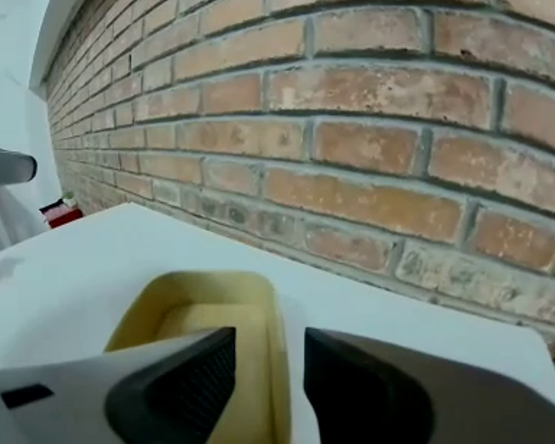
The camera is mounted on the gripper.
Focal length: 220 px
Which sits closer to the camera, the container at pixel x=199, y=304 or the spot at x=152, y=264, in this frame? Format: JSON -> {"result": "container at pixel x=199, y=304"}
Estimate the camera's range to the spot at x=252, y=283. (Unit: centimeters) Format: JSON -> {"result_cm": 19.3}
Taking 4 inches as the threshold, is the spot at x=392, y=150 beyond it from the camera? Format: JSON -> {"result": true}
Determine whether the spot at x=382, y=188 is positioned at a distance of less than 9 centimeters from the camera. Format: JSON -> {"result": false}
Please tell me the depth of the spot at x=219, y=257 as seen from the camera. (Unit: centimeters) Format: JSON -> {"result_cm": 30.3}
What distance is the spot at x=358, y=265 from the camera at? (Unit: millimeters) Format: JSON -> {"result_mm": 251}
